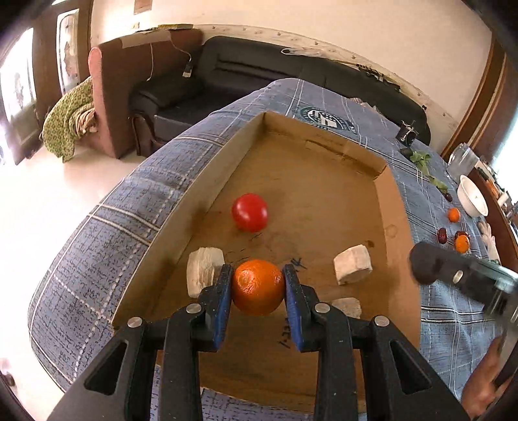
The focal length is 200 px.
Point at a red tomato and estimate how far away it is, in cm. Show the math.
Position in the image: (249, 212)
Edge pixels: (249, 193), (249, 232)
Span in pixels = 232 - 193 = 39 px
Actual span ≈ 3.1 cm
Depth = focal length × actual span / span in pixels = 200 × 3.1 / 39 = 15.9 cm
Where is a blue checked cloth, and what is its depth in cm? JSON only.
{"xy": [97, 246], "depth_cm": 12.2}
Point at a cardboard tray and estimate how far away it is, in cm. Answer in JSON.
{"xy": [393, 207], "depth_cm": 20.3}
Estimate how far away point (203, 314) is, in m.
0.073
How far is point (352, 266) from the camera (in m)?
0.135
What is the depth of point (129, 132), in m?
1.126
